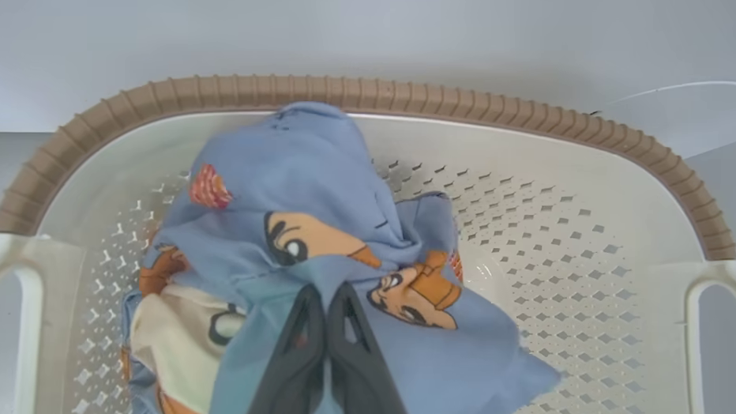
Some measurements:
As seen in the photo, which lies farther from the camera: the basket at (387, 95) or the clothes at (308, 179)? The basket
